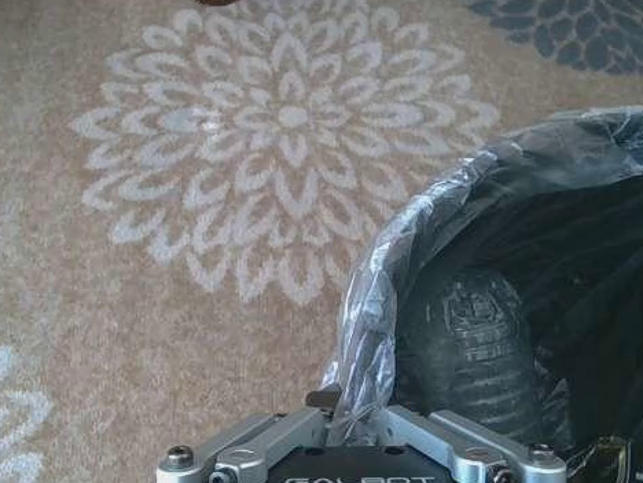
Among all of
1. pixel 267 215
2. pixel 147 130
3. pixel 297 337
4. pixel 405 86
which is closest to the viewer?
pixel 297 337

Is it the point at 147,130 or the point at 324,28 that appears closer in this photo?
the point at 147,130

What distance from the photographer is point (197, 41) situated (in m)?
0.644

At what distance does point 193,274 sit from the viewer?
48.9 cm

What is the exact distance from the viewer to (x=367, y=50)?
655 millimetres

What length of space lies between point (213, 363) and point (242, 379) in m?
0.028

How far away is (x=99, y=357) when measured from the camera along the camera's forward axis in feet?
1.454

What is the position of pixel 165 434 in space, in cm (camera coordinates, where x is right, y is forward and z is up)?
(-12.3, 41.5, -15.1)

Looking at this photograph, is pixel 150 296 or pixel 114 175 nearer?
pixel 150 296

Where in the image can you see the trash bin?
(585, 282)

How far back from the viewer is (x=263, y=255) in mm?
503

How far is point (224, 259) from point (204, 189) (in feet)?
0.271

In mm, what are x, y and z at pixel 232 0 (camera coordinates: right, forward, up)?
(-110, 686, 297)

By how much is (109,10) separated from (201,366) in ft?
1.534

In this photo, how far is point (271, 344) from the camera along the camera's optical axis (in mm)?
459

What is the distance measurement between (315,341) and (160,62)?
1.232 feet

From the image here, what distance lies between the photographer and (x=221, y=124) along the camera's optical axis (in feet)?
1.909

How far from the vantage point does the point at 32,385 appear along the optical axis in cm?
42.7
